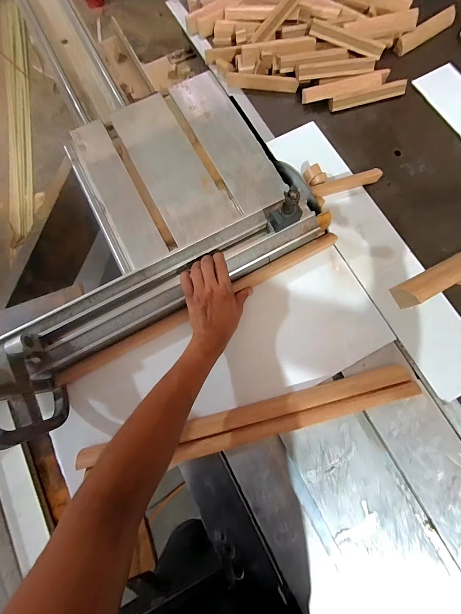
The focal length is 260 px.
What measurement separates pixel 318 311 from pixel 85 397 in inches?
17.37

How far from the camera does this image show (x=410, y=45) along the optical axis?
58.9 cm

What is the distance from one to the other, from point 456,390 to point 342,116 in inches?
23.35

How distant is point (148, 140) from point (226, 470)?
66.4 cm

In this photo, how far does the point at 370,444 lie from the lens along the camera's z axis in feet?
1.465

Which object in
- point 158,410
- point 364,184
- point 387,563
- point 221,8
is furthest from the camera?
point 221,8

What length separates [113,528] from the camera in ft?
0.694

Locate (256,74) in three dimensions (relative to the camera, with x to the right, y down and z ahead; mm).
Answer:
(58, -527, 578)

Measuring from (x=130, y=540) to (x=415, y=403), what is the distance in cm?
46.0

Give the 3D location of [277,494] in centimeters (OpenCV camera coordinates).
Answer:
(7.6, 30.3, 43.2)

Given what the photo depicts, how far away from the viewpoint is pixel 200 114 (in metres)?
0.576

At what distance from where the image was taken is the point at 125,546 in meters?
0.211

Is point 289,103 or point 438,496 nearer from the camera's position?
point 438,496

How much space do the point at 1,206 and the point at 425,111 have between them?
6.542 feet

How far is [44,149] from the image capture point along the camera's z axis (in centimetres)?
151.1

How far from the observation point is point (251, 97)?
58.1 centimetres

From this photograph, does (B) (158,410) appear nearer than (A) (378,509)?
Yes

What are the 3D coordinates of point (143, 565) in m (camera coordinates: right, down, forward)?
(-0.147, 0.430, 0.441)

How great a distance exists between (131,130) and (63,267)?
0.788 meters

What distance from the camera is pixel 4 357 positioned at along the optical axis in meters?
0.365

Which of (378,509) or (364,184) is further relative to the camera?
(364,184)

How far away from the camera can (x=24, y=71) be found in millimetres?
1481

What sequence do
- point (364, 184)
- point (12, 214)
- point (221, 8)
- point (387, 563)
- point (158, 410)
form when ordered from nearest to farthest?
point (158, 410), point (387, 563), point (364, 184), point (221, 8), point (12, 214)
